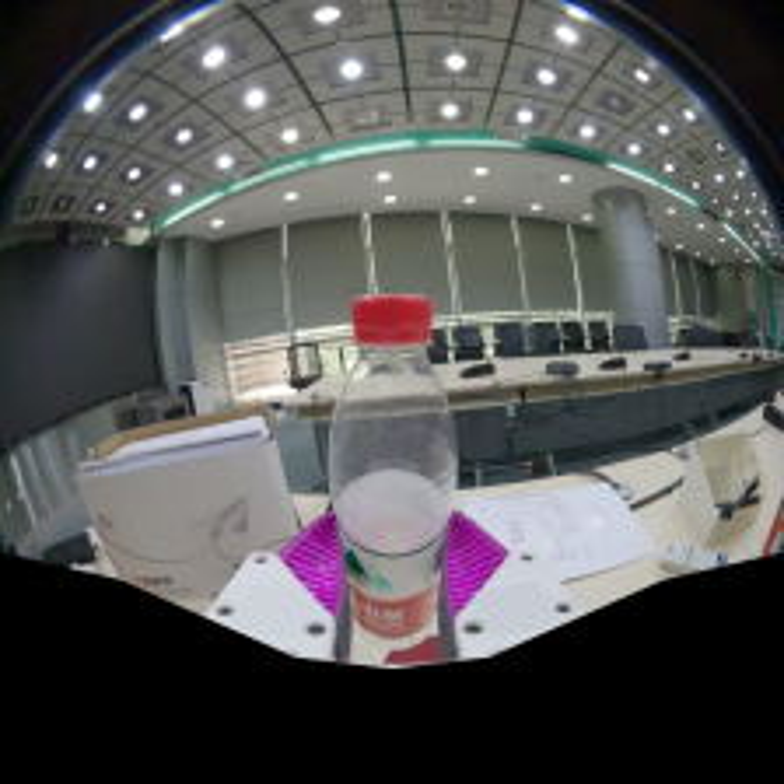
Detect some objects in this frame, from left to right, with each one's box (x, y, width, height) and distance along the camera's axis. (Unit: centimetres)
- white cardboard box: [74, 406, 224, 196], 26.7 cm
- black office chair: [287, 343, 35, 49], 468.5 cm
- black office chair: [452, 326, 34, 34], 485.1 cm
- white paper sheet: [466, 483, 185, 98], 35.8 cm
- black office chair: [494, 322, 31, 35], 472.6 cm
- black office chair: [532, 322, 28, 35], 467.6 cm
- black office chair: [560, 322, 24, 32], 499.5 cm
- black office chair: [588, 322, 21, 28], 493.4 cm
- black office chair: [612, 326, 36, 24], 254.8 cm

